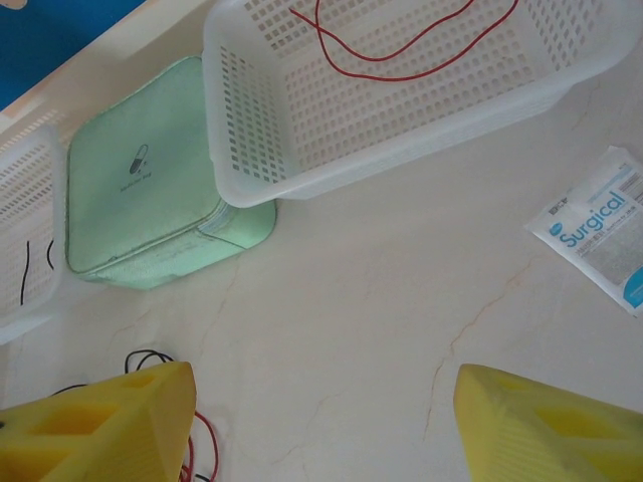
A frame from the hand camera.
- If the mint-green case at [151, 221] were dragged vertically to the bottom of the photo, would the bottom-right quarter contain it?
- No.
- If the photo were mistakenly rotated 180 degrees and then flipped left-to-right, which side of centre would the mint-green case at [151, 221] be on, left or right?
- Left.
